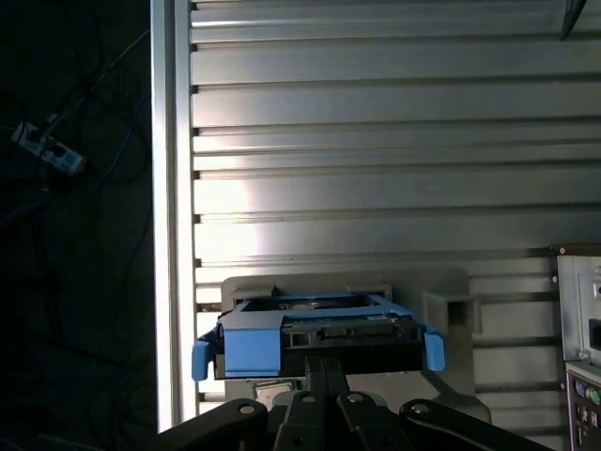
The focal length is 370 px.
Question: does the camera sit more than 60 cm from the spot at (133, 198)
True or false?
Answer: True.

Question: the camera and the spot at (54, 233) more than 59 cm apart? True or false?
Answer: True.

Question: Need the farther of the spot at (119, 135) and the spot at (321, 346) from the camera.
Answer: spot at (119, 135)

